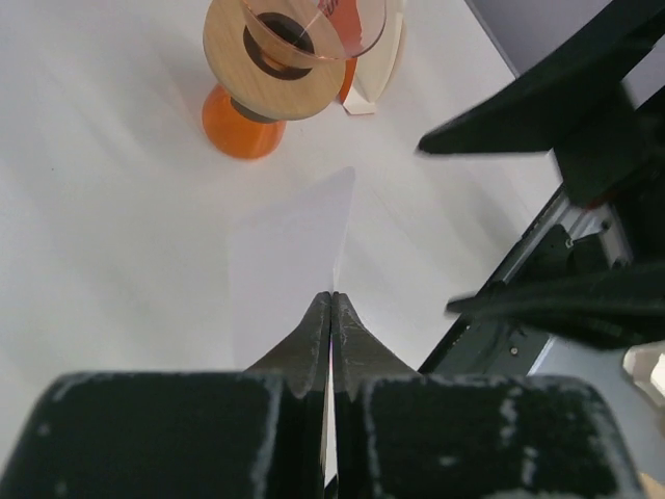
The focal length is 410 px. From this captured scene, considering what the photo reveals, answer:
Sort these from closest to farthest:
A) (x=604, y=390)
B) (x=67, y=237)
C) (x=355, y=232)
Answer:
1. (x=67, y=237)
2. (x=355, y=232)
3. (x=604, y=390)

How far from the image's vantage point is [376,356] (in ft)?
0.291

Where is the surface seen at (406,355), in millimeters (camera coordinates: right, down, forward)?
(85, 124, 491)

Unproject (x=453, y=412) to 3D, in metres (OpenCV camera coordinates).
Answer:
(0.009, 0.013, 0.033)

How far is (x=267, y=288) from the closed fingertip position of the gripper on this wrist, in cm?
28.9

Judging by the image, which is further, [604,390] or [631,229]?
[604,390]

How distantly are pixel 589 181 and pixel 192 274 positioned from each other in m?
0.338

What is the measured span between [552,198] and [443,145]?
22.09 inches

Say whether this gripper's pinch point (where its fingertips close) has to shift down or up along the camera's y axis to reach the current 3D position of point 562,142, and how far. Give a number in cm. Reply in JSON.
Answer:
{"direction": "up", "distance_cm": 7.4}

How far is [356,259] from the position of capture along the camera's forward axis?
0.484 m

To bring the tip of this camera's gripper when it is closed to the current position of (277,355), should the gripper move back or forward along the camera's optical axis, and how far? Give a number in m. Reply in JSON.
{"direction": "back", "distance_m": 0.059}

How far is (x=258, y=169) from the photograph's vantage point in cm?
45.0

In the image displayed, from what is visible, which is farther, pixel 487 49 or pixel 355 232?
pixel 487 49

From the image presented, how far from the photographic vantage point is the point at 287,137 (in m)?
0.473

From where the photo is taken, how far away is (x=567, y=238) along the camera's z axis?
0.645m

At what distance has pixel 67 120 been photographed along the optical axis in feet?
1.225

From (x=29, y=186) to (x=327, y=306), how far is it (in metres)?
0.354

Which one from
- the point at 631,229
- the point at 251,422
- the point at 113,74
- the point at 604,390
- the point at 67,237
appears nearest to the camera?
the point at 251,422

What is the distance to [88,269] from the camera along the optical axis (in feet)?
1.178

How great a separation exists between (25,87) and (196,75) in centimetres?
15.6

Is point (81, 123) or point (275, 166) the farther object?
point (275, 166)

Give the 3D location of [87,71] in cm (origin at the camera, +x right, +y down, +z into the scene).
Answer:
(-24.1, -17.6, 38.9)

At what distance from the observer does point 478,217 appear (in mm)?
585

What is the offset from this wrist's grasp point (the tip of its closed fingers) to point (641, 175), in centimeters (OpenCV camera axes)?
(13.3, -5.1, 2.3)

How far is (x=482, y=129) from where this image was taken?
0.627 feet

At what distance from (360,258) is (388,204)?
3.33 inches
